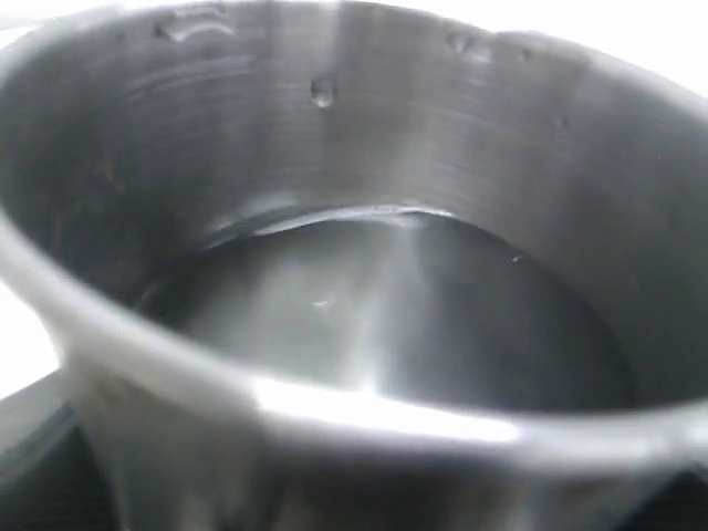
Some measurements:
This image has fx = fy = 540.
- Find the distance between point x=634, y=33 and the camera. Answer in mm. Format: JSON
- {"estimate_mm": 546}
